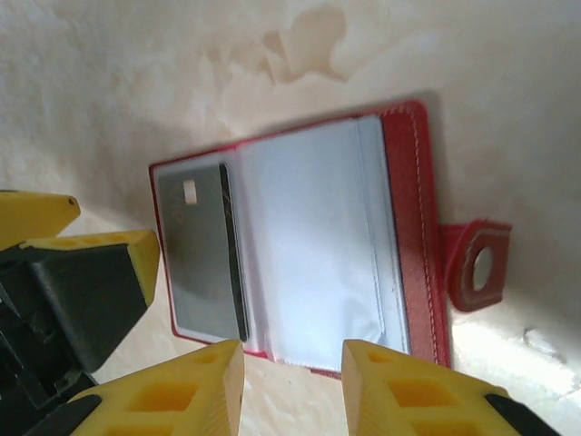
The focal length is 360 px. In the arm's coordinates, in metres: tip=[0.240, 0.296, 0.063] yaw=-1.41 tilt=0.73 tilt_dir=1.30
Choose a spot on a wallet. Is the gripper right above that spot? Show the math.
Wallet: pixel (303, 240)
Where the gripper would land: (371, 304)
Offset right in the picture ~ -0.029 m
Offset up in the picture ~ 0.020 m
Picture right, in the arm's axes = (cos(yaw), sin(yaw)) = (cos(-1.41), sin(-1.41)) = (0.160, -0.987)
Picture up, in the arm's axes = (-sin(yaw), cos(yaw)) = (0.987, 0.160)
Move = offset right * picture right + offset up * picture up = -0.029 * (0.160, -0.987) + 0.020 * (0.987, 0.160) = (0.015, 0.032) m
New position = tip + move = (0.240, 0.296) + (0.015, 0.032) = (0.255, 0.328) m
Length of the move = sqrt(0.015**2 + 0.032**2) = 0.035 m
Lined up (within 0.02 m)? 0.035 >= 0.02, so no
